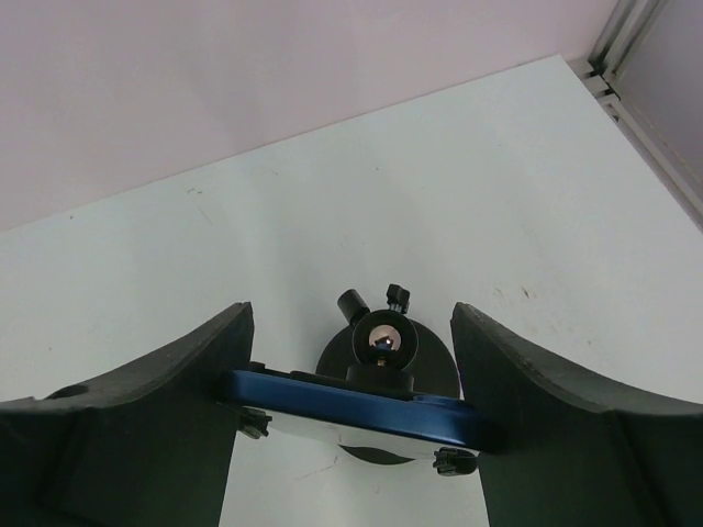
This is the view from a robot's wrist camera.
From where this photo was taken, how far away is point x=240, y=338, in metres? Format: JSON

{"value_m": 0.132}

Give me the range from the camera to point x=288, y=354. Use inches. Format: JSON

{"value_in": 13.9}

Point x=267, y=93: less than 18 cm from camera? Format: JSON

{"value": false}

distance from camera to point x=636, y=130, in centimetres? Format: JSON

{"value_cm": 45.1}

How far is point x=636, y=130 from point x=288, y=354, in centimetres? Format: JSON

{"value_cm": 42.6}

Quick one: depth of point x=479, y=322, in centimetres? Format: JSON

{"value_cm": 12.3}

